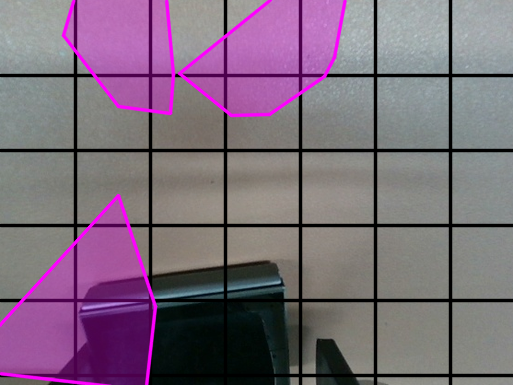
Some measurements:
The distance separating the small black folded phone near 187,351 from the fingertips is 1.4 inches.
